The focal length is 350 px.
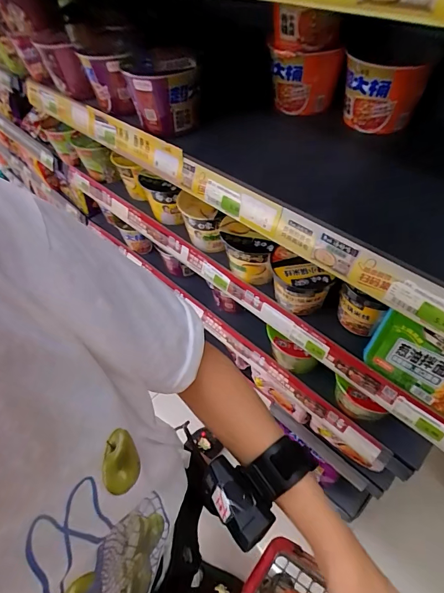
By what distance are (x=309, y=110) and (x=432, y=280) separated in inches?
17.03

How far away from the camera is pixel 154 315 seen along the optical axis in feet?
0.93

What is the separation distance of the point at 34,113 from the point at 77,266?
1193 mm

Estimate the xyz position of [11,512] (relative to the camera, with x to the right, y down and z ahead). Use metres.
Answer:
(-0.102, 0.105, 0.170)

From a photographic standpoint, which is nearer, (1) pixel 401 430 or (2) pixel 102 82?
(2) pixel 102 82

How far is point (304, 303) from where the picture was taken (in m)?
0.61

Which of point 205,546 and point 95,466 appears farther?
point 205,546

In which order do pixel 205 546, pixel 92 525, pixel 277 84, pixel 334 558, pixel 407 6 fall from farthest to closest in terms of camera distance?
pixel 205 546
pixel 277 84
pixel 334 558
pixel 407 6
pixel 92 525

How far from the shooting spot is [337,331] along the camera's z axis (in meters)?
0.64

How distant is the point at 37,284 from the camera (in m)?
0.20

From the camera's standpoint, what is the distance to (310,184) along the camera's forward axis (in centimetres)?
67.5

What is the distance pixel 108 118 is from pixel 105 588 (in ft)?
2.32

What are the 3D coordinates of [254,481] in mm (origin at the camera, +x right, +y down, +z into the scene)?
(29, 164, 311)

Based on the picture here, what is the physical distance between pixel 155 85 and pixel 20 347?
20.35 inches

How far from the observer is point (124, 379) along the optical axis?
0.27 metres

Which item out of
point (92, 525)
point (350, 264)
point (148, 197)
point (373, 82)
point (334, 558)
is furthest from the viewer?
point (148, 197)

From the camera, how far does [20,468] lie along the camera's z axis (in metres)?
0.17

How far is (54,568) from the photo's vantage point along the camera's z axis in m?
0.18

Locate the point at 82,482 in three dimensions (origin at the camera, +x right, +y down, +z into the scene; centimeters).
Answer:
(-8.0, 10.7, 20.2)

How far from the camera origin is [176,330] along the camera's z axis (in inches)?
11.89

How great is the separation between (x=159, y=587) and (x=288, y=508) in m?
0.16

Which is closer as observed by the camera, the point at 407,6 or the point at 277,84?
the point at 407,6

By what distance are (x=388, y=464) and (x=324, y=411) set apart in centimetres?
15.5
